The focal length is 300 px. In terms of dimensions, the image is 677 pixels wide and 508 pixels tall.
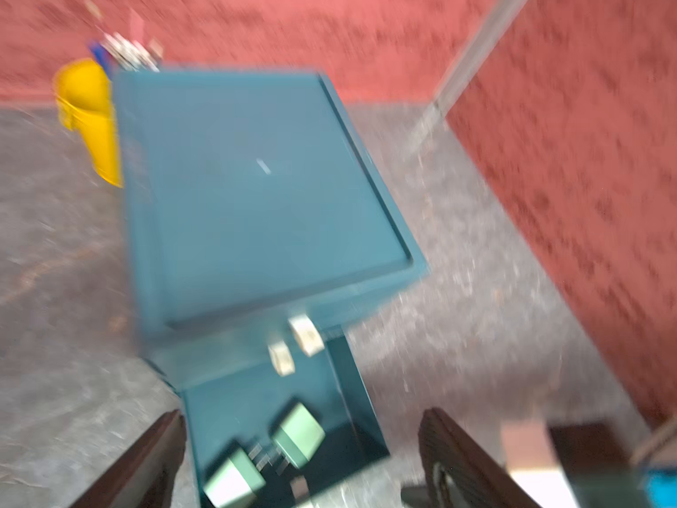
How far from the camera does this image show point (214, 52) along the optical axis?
492 millimetres

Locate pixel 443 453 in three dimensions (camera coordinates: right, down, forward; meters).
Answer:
(0.028, 0.050, 0.085)

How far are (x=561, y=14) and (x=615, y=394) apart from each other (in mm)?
624

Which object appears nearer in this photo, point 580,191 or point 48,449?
point 48,449

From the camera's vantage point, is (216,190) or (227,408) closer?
(216,190)

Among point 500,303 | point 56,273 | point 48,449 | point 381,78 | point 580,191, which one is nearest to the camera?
point 48,449

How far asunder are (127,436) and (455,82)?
2.963 feet

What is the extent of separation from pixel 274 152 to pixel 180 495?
0.322 m

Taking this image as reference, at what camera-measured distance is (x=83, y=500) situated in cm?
5.6

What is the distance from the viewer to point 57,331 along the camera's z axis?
11.66 inches

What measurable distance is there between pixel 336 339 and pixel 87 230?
1.139 ft

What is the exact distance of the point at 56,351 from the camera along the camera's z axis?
0.946ft

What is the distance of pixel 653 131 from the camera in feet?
1.742

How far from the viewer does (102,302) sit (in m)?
0.325

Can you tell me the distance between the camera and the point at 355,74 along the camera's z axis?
25.92 inches

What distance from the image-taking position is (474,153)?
788mm

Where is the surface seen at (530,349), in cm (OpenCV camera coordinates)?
(30.8, 14.6, 53.0)

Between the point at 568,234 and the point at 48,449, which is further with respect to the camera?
the point at 568,234

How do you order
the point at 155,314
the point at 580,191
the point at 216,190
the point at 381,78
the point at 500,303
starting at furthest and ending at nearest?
the point at 381,78
the point at 580,191
the point at 500,303
the point at 216,190
the point at 155,314

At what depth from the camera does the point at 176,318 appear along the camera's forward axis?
0.146 m

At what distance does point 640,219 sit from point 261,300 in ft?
2.195

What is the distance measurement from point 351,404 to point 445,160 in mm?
530

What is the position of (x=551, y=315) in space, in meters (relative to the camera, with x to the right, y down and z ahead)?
(0.373, 0.103, 0.583)
